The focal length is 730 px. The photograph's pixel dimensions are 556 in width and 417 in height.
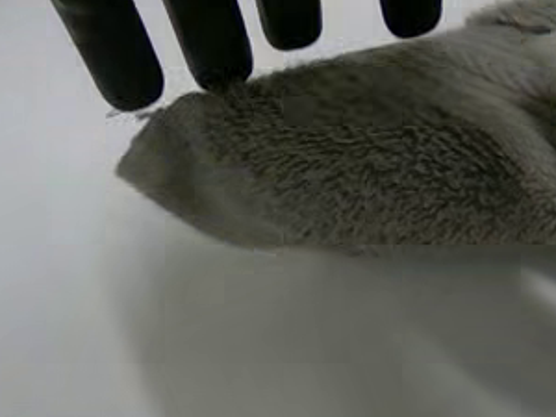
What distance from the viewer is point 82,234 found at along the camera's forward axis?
28.0cm

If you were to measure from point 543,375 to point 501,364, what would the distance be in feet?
0.036

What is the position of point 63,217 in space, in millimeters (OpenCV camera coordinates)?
(-79, 4, 292)

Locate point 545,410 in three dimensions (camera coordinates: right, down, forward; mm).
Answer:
(61, 46, 158)

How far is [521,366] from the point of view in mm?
167

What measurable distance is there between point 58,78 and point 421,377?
0.254 metres

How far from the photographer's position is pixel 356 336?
0.194m

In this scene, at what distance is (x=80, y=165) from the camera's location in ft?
1.009

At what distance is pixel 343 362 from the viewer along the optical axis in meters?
0.191

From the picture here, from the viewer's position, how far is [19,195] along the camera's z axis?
0.316m

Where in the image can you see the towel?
(403,151)

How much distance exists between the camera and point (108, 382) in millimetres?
226

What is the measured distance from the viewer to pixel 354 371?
7.38 inches
